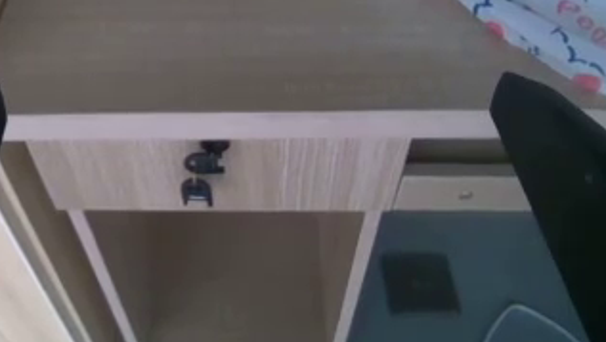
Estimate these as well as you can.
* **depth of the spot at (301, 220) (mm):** 1054
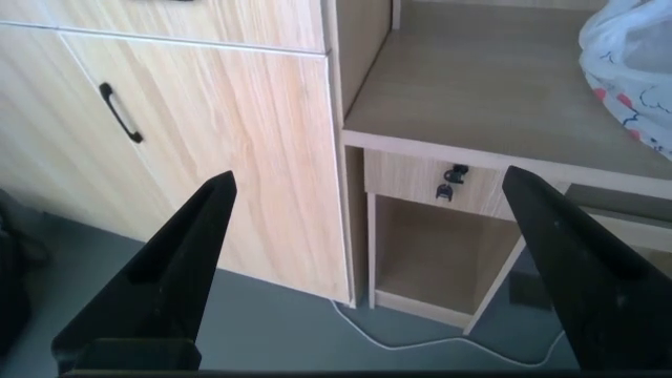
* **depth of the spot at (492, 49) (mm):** 611
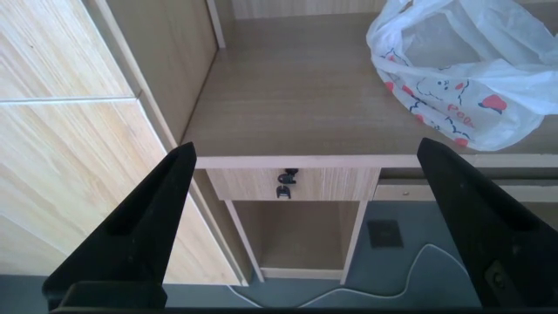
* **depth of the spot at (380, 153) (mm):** 422
